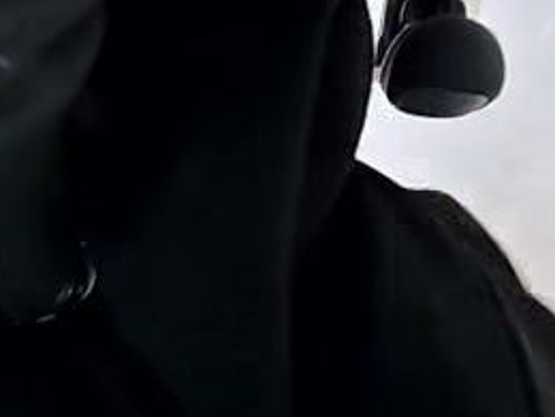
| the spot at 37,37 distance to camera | 6.1 cm |
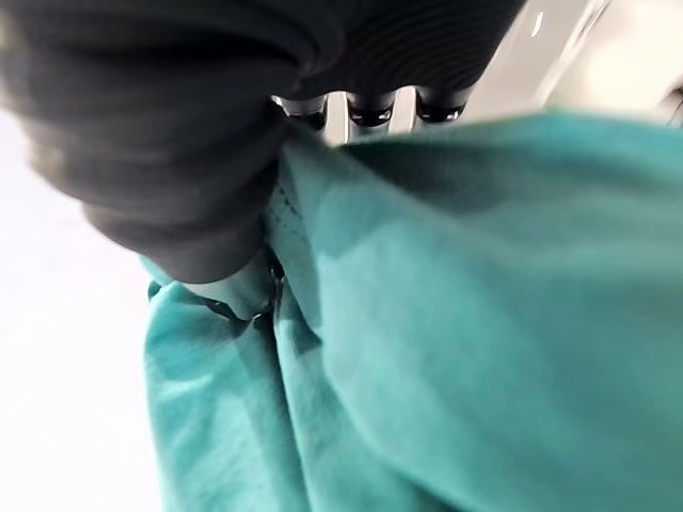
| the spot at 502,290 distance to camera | 8.3 cm |
